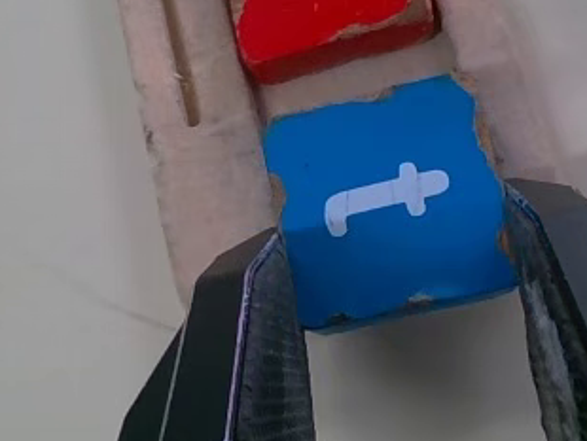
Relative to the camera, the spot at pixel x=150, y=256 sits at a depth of 12.0 cm.
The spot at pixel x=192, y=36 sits 12.1 cm from the camera.
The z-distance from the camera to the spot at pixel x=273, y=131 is 10.5 cm.
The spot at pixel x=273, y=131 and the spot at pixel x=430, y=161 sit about 2.3 cm from each other.
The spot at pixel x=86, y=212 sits 12.2 cm from the camera.
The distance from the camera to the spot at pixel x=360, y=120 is 10.0 cm.
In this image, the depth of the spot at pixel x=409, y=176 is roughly 9.7 cm.
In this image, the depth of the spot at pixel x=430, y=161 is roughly 9.7 cm.
